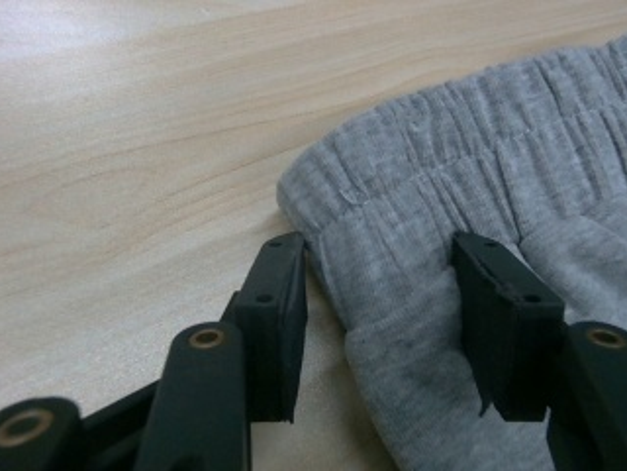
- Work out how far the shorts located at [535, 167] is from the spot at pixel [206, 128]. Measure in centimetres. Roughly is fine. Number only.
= 10
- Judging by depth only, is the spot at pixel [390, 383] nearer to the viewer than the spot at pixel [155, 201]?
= Yes
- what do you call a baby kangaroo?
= a joey
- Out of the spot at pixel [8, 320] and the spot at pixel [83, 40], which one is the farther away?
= spot at pixel [83, 40]
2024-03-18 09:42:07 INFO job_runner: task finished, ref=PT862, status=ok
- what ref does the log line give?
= PT862
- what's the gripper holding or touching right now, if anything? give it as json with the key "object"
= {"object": "grey fabric garment"}
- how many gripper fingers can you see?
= two fingers
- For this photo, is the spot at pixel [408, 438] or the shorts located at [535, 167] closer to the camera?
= spot at pixel [408, 438]
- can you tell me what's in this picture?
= a close-up of a black two-fingered gripper at the edge of a grey garment with a gathered elastic band, lying on a light wood-grain surface.
